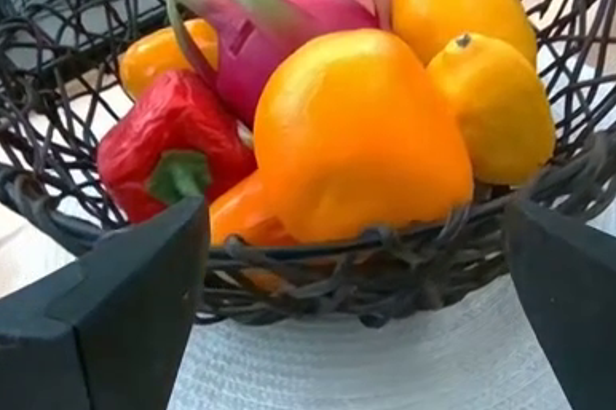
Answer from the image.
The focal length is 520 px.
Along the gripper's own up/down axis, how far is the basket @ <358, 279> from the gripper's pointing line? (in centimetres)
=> Go 3.7 centimeters down.
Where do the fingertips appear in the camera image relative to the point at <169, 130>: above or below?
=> In the camera image, the fingertips are below the point at <169, 130>.
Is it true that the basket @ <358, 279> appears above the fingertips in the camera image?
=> No.
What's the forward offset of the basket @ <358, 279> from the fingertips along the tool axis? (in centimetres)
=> Approximately 3.0 centimeters.
